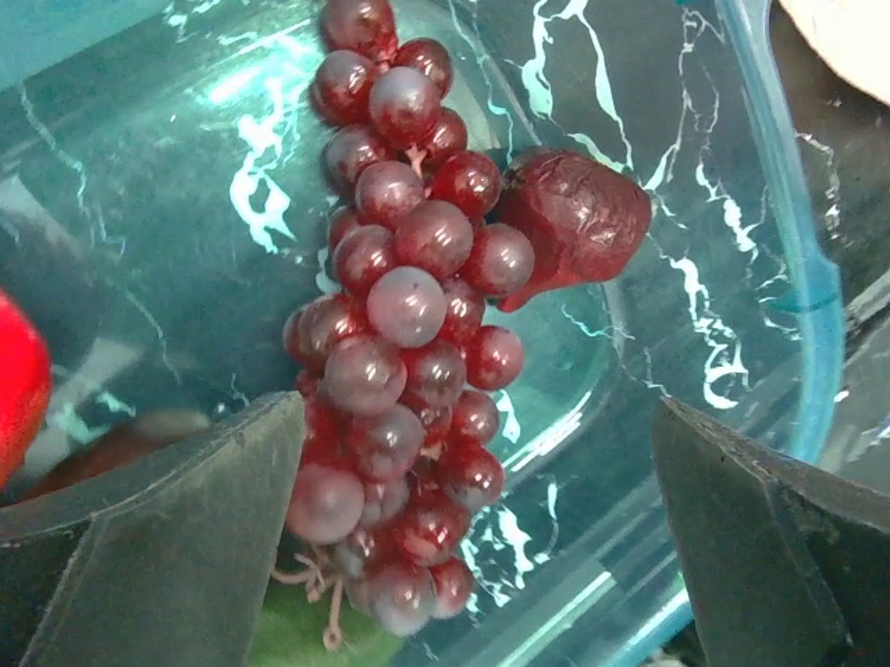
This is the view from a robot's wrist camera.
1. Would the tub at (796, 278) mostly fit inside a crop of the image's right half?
yes
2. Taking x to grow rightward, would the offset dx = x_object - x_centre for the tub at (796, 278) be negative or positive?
positive
